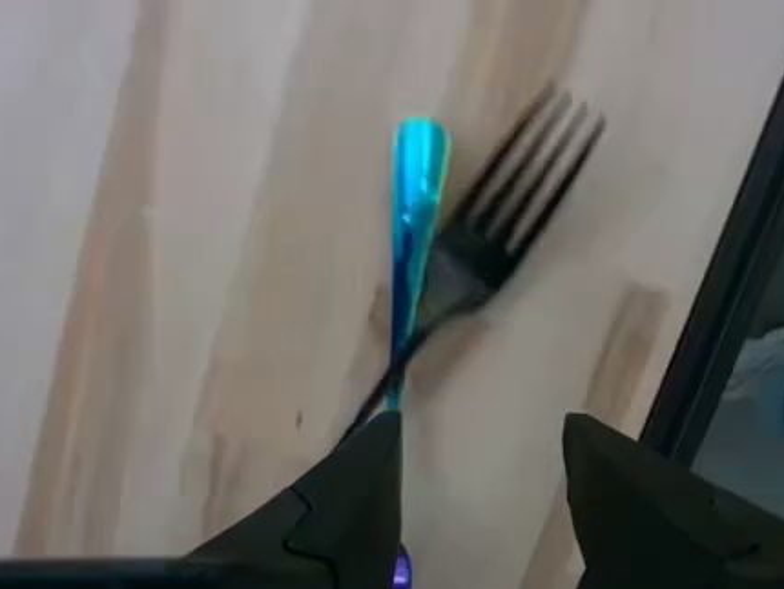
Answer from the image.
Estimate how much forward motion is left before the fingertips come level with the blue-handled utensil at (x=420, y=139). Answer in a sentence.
In the pointing direction, the distance still to close between the jaws and the blue-handled utensil at (x=420, y=139) is 81 mm.
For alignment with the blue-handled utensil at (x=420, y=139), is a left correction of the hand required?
Yep
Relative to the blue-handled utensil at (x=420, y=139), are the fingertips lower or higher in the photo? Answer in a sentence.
The fingertips are lower in the photo.
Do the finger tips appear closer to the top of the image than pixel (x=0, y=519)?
Yep.
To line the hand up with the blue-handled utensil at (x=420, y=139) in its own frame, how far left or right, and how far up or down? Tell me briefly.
Move the gripper 14 mm left and 50 mm up.
